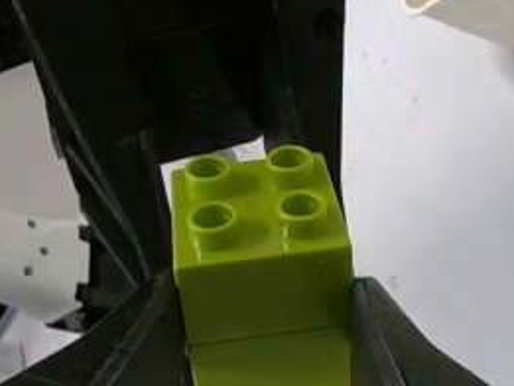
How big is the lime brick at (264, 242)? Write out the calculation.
Physical size ~ 3.1 cm
Edges: (173, 253), (347, 233)
Size in pixels = sqrt((347 - 173)**2 + (253 - 233)**2) = 175 px
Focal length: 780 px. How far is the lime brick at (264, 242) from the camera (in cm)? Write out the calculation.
Depth = focal length * physical size / size in pixels = 780 * 3.1 / 175 = 13.8 cm
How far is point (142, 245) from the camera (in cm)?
18.8
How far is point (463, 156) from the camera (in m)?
0.505
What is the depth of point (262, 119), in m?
0.224
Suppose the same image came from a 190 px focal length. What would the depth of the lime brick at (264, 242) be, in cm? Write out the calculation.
Depth = focal length * physical size / size in pixels = 190 * 3.1 / 175 = 3.4 cm
